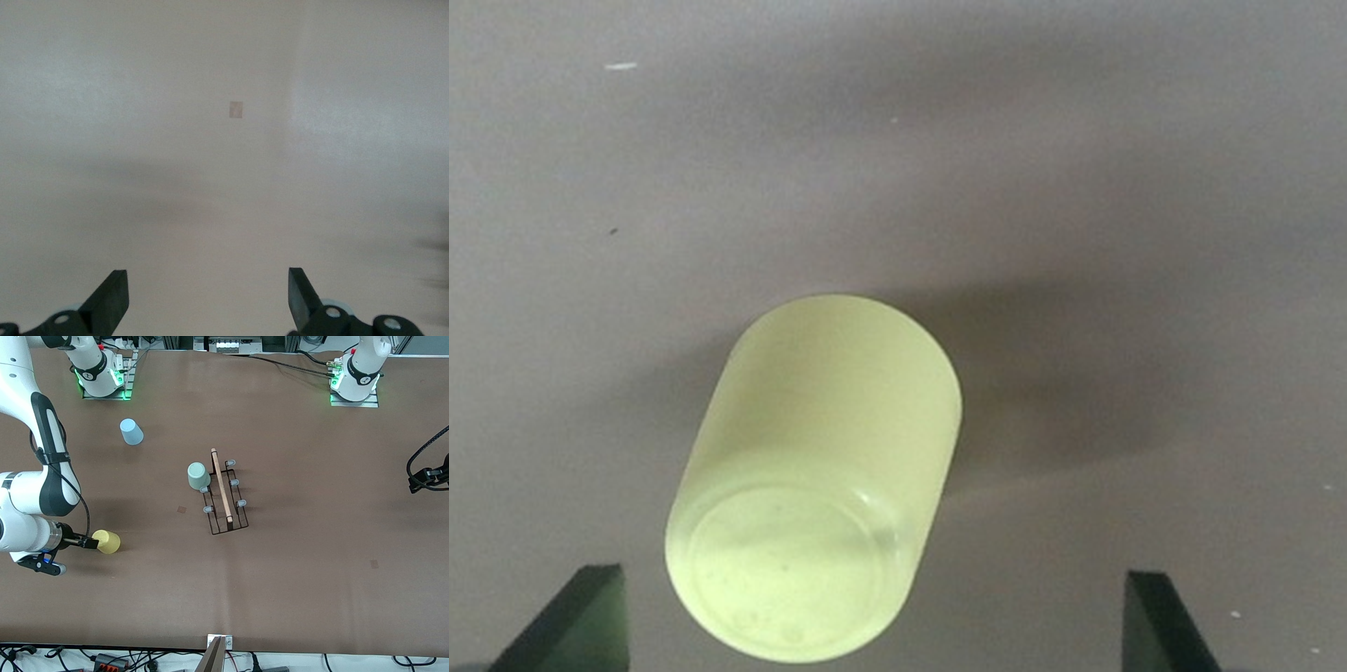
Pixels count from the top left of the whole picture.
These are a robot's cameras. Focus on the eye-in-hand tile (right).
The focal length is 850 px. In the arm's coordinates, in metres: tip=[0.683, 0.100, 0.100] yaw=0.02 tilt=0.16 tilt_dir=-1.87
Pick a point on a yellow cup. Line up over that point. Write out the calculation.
Yellow cup: pixel (821, 487)
Where the gripper would land: (893, 531)
Gap right in the image ≈ -0.015 m
Gap up in the image ≈ 0.012 m
Image right, in the arm's axes = (cos(yaw), sin(yaw)) = (cos(0.02), sin(0.02)) = (1.000, 0.020)
Image up, in the arm's axes = (-sin(yaw), cos(yaw)) = (-0.020, 1.000)
Move = gap right × image right + gap up × image up = -0.015 × (1.000, 0.020) + 0.012 × (-0.020, 1.000) = (-0.015, 0.012) m
Target = tip + move = (0.683, 0.100) + (-0.015, 0.012) = (0.668, 0.112) m
Length of the move = √((-0.015)² + 0.012²) = 0.019 m
Lined up before moving (within 0.02 m)? 0.019 < 0.02, so yes
